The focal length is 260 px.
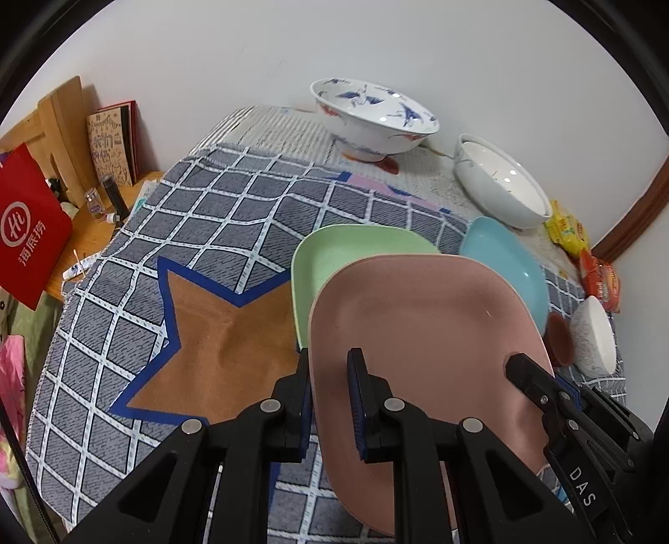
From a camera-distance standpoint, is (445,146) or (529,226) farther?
(445,146)

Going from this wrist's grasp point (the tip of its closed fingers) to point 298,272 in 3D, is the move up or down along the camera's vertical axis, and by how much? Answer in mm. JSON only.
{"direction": "up", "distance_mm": 49}

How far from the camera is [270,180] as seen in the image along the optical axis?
25.2cm

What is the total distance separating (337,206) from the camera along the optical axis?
9.40 inches

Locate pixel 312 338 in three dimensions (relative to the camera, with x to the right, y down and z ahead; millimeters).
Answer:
(-8, 21, 111)

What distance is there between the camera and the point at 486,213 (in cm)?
32.4

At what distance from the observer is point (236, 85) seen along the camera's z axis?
33.3 centimetres

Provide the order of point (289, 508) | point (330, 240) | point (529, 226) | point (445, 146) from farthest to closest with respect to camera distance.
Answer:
point (445, 146) > point (529, 226) > point (330, 240) > point (289, 508)

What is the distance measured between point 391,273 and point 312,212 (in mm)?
119

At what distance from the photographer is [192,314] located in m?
0.16

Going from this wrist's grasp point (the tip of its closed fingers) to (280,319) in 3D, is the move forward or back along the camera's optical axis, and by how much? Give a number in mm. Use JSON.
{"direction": "forward", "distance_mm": 52}

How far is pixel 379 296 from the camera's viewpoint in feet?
0.49

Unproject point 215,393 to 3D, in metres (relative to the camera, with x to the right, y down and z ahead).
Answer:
(-0.076, 0.068, 0.150)

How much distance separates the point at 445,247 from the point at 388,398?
0.23m

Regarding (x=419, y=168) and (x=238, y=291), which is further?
(x=419, y=168)

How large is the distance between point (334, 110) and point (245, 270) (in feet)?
0.67

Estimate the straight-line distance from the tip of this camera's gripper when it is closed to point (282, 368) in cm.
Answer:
5.3

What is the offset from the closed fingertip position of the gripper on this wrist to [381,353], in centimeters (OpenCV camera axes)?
(2.9, 0.0, 0.7)

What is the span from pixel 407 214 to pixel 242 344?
0.666 feet

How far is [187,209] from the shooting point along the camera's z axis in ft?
0.71

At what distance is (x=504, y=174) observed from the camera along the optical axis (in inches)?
14.34

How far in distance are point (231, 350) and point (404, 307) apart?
0.382 feet

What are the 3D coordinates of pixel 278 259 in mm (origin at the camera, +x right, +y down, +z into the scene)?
(-41, -25, 200)

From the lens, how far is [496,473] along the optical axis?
47 millimetres

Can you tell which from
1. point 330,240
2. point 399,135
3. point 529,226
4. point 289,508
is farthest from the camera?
point 529,226

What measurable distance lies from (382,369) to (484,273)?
3.69 inches

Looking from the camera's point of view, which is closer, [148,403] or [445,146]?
[148,403]
